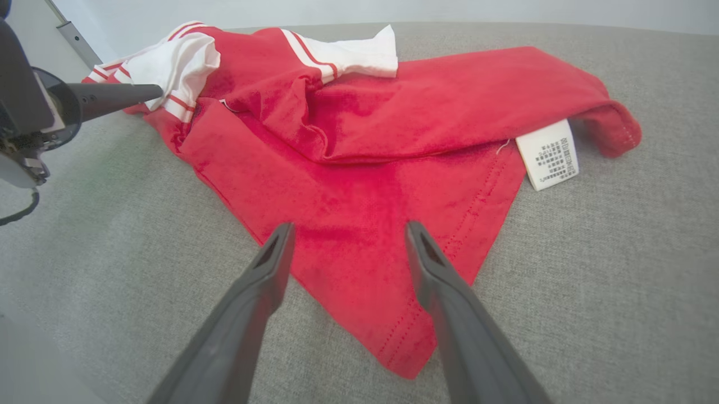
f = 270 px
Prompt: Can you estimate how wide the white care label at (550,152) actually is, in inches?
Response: 1.1

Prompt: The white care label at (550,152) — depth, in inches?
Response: 5.7

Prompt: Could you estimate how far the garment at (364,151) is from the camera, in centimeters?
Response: 16.1

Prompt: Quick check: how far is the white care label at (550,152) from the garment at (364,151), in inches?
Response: 4.0

